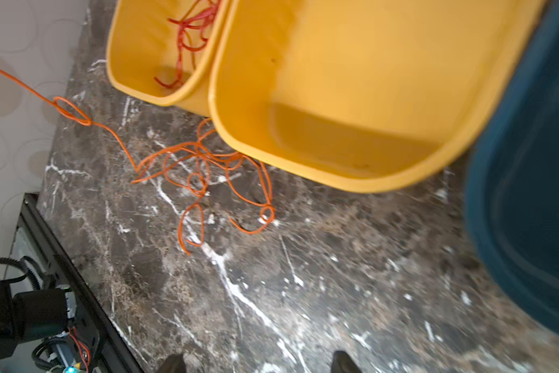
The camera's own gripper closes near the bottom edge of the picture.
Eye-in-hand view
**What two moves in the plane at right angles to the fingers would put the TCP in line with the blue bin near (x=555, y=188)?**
Right by 15.0 cm, then up by 3.7 cm.

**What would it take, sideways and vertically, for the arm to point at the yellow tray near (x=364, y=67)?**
Right by 7.9 cm, then up by 8.7 cm.

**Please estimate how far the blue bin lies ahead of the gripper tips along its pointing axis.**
Roughly 6.3 cm.

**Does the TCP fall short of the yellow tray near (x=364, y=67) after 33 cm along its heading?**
No.

